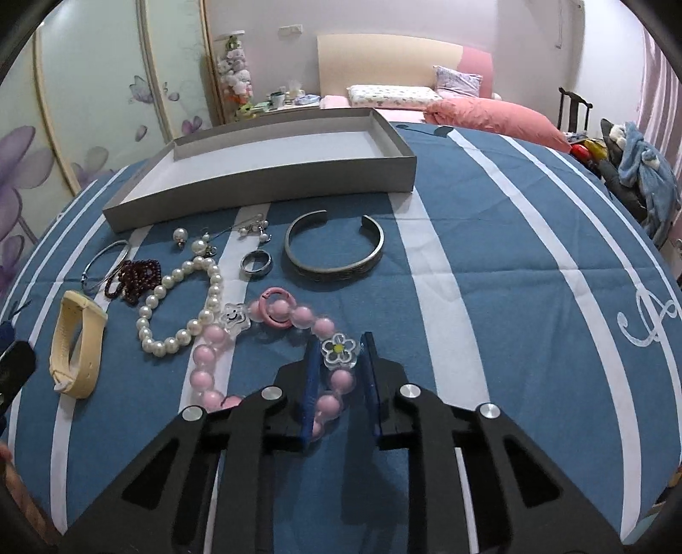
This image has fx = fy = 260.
How far is the flower charm at pixel (339, 352) from where the picture was taken?
Options: 8.4 cm | 11.8 cm | 5.9 cm
11.8 cm
What depth does the camera see the dark cuff at pixel (335, 256) at?
Options: 12.1 cm | 8.4 cm | 17.5 cm
17.5 cm
Assess if the grey tray at pixel (273, 188) is at a larger distance from the camera than the spot at (354, 369).
Options: Yes | No
Yes
Am I right that the spot at (301, 57) is closer to the camera than the spot at (166, 146), or not?
Options: Yes | No
No
What is the direct line distance between the flower charm at pixel (339, 352) and the grey tray at pixel (273, 188)?
Options: 24.4 cm | 15.3 cm
15.3 cm
i need the depth for the spot at (128, 228)
Options: 11.8 cm | 21.7 cm
21.7 cm
At what distance from the camera does the spot at (316, 211) appear?
Options: 11.4 cm | 19.5 cm | 3.9 cm | 6.6 cm
19.5 cm
